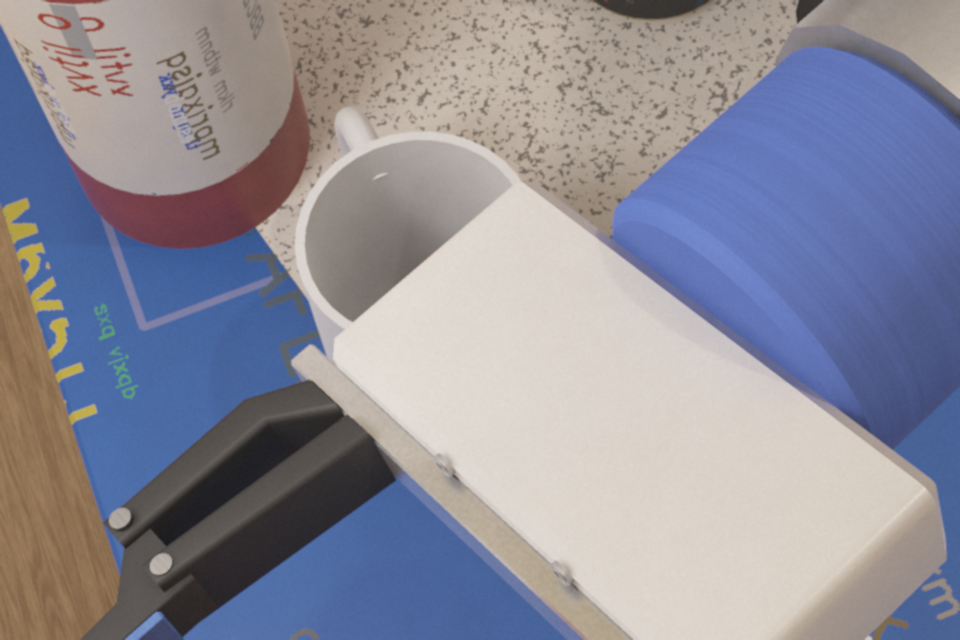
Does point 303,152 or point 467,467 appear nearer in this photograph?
point 467,467

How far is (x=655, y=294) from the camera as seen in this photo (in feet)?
1.247

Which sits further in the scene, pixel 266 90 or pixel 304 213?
pixel 266 90

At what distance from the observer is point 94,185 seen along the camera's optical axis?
0.713 metres

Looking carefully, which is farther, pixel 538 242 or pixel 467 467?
pixel 538 242

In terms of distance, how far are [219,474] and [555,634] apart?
0.289 m

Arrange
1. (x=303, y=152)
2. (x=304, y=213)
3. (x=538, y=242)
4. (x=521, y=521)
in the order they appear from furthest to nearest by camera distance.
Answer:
(x=303, y=152) > (x=304, y=213) > (x=538, y=242) > (x=521, y=521)

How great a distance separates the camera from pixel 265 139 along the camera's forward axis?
2.303ft

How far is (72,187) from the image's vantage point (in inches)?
29.57

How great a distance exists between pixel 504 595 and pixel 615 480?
12.51 inches

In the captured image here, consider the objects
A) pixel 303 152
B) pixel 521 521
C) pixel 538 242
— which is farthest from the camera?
pixel 303 152

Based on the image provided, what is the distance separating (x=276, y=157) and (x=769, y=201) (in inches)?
14.99

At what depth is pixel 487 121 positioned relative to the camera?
2.463ft

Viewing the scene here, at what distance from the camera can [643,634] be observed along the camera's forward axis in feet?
1.124

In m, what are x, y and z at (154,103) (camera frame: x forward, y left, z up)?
(0.648, 0.105, 0.070)

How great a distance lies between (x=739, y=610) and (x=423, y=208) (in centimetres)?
34.7

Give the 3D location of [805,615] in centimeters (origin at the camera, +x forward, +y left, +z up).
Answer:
(33.6, -5.4, -4.9)

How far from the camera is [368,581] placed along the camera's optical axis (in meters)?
0.675

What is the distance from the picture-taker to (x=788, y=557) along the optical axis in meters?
0.341

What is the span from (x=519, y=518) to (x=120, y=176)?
36.5 cm

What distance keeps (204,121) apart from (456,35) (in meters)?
0.137

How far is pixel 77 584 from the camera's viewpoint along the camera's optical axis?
1.657 m

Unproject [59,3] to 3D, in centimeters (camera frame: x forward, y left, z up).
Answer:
(59.7, 12.5, 9.4)
